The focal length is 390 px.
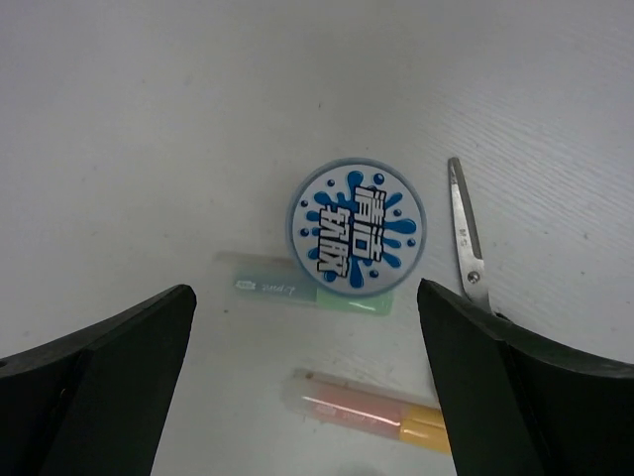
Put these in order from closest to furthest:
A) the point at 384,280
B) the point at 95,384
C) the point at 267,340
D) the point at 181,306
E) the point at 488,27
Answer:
1. the point at 95,384
2. the point at 181,306
3. the point at 384,280
4. the point at 488,27
5. the point at 267,340

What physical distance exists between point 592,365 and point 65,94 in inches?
12.55

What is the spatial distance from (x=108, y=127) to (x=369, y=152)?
0.176 metres

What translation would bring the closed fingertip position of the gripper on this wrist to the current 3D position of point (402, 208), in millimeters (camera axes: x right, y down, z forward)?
(42, -33, 22)

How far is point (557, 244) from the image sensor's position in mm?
226

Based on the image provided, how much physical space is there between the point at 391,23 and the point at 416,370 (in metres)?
0.211

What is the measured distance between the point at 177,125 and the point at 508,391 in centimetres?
24.3

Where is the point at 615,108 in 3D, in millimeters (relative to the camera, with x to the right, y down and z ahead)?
(164, -73, 214)

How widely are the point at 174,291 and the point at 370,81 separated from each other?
0.169 metres

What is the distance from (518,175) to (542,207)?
2.3 centimetres

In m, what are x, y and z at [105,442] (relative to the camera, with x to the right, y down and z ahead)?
(-0.049, 0.046, 0.088)

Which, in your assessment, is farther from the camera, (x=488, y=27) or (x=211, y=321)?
(x=211, y=321)

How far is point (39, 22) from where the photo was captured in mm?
261

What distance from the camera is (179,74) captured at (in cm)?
25.0

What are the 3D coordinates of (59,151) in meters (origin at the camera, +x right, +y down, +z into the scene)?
(-0.180, -0.062, 0.269)

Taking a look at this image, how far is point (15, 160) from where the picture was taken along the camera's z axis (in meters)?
0.275

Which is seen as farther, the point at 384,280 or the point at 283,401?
the point at 283,401

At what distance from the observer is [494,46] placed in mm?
220

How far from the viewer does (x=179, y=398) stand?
275 mm

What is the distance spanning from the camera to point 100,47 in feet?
0.841

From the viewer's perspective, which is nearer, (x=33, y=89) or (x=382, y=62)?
(x=382, y=62)

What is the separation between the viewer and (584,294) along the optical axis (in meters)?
0.226

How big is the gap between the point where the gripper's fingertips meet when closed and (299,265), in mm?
34

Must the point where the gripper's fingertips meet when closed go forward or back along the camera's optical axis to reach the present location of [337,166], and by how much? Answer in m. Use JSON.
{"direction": "forward", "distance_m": 0.025}

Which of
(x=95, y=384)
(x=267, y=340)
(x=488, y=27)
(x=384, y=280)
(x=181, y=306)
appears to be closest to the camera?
(x=95, y=384)

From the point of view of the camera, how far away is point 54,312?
11.14 inches

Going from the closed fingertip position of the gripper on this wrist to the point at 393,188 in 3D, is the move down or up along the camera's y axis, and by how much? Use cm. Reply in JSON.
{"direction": "up", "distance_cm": 4.2}
